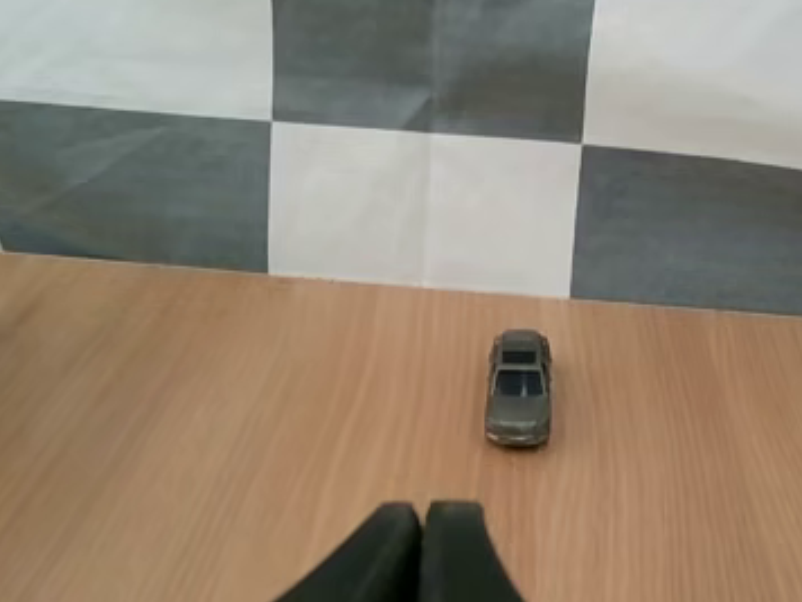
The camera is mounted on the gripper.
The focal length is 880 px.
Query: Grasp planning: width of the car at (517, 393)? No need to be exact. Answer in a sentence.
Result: The breadth of the car at (517, 393) is about 1 inch.
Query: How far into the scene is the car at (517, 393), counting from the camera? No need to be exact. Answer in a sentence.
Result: The distance between the lens and the car at (517, 393) is 14 inches.
